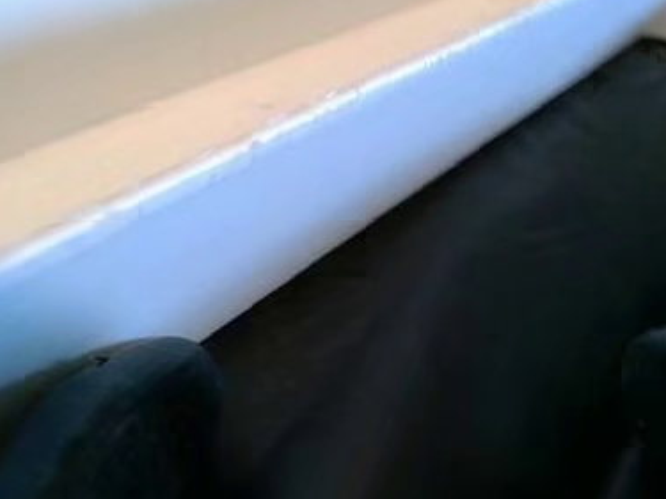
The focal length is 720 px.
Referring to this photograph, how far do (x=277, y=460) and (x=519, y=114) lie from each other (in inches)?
4.36

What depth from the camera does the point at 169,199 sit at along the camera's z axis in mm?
81

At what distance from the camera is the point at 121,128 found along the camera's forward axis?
0.16 meters

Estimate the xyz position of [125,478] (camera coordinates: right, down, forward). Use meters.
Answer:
(-0.021, 0.023, 0.072)

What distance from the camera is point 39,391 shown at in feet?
0.28

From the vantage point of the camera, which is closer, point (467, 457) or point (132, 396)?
point (132, 396)

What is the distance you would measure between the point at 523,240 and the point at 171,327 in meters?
0.09

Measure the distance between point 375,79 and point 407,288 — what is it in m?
0.04

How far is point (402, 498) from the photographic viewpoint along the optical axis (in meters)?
0.10

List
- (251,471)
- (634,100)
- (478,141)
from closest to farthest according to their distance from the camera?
1. (251,471)
2. (478,141)
3. (634,100)

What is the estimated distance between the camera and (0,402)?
7.9 centimetres

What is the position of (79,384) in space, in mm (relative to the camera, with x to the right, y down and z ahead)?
(-27, 14, 76)

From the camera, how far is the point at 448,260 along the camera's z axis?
0.14m

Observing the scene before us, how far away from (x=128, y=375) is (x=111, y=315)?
0.01 metres

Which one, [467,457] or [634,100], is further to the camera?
[634,100]

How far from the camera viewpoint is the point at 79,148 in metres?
0.15

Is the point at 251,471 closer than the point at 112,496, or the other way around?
the point at 112,496

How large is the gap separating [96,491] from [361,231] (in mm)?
79

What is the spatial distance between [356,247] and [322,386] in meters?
0.03

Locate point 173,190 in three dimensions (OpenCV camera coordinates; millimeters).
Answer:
(-18, -6, 81)

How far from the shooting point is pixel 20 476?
6.3cm

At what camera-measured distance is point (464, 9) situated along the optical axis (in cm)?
24.7

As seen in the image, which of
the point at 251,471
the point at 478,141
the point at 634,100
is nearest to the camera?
the point at 251,471
